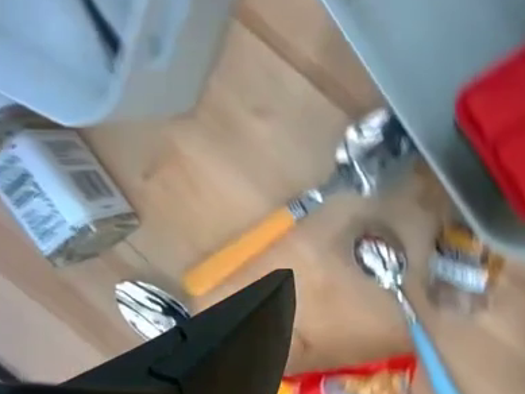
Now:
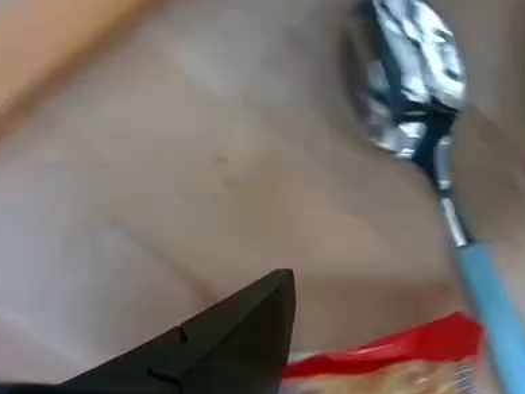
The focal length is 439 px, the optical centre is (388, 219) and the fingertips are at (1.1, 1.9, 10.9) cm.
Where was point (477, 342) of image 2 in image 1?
[414, 365]
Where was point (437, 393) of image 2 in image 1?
[394, 385]
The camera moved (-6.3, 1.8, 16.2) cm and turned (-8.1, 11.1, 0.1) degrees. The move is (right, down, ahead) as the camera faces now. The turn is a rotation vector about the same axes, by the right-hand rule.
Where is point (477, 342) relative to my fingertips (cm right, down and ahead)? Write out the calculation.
Same point in image 1: (414, 365)
Lens distortion: small
Corrected for the turn = (414, 365) rotated by (8.1, -11.1, -0.1) degrees = (329, 299)
Parallax in x = 329 − 477 = -148 px
Pixels from centre = 329 − 388 = -59 px
Depth = (focal length × move right − pixels from centre × move ahead) / parallax = (439 × (-6.3) − (-59) × 16.2) / (-148) = (-2765.7 − (-955.8)) / (-148) = -1809.9 / (-148) = 12.2 cm
Right of the camera = (x − centre x) × depth / focal length = (477 − 388) × 12.2 / 439 = 2.5 cm
Down from the camera = (y − centre y) × depth / focal length = (342 − 219) × 12.2 / 439 = 3.4 cm
From the fingertips = (right, down, depth) − fingertips = (2.5, 3.4, 12.2) − (1.1, 1.9, 10.9) = (1.4, 1.5, 1.3) cm
Between the fingers? no
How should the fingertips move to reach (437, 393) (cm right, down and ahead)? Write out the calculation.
Same point in image 1: (394, 385)
Lens distortion: small
Corrected for the turn = (394, 385) rotated by (8.1, -11.1, -0.1) degrees = (310, 319)
Parallax in x = 310 − 437 = -127 px
Pixels from centre = 310 − 388 = -78 px
Depth = (focal length × move right − pixels from centre × move ahead) / parallax = (439 × (-6.3) − (-78) × 16.2) / (-127) = (-2765.7 − (-1263.6)) / (-127) = -1502.1 / (-127) = 11.8 cm
Right of the camera = (x − centre x) × depth / focal length = (437 − 388) × 11.8 / 439 = 1.3 cm
Down from the camera = (y − centre y) × depth / focal length = (393 − 219) × 11.8 / 439 = 4.7 cm
From the fingertips = (right, down, depth) − fingertips = (1.3, 4.7, 11.8) − (1.1, 1.9, 10.9) = (0.2, 2.8, 0.9) cm
Between the fingers? no
